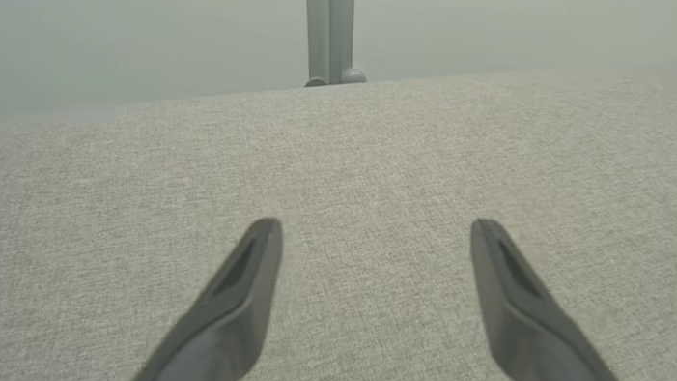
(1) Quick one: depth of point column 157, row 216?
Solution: 23.8 cm.
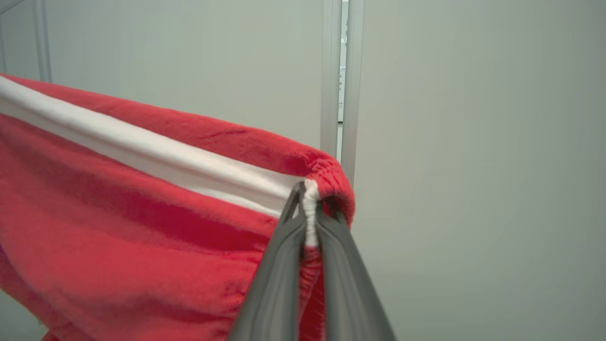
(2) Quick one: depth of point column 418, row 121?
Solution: 42.1 cm.
